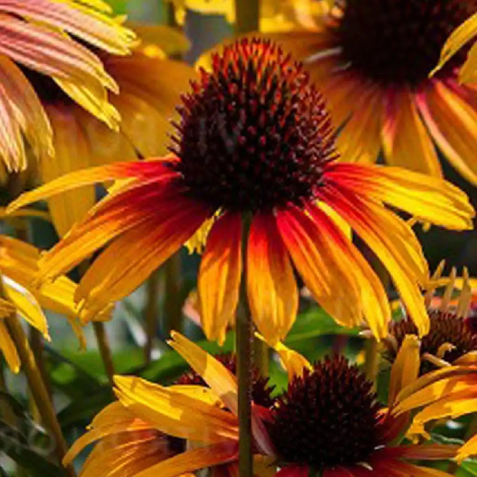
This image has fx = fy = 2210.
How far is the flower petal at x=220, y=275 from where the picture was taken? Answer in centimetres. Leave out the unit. 42.4
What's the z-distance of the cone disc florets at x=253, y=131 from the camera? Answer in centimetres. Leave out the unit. 45.5
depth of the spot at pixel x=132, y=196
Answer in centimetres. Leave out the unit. 44.8
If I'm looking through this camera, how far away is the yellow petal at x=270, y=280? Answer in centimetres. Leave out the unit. 42.1
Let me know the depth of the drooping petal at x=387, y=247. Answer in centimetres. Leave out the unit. 43.4
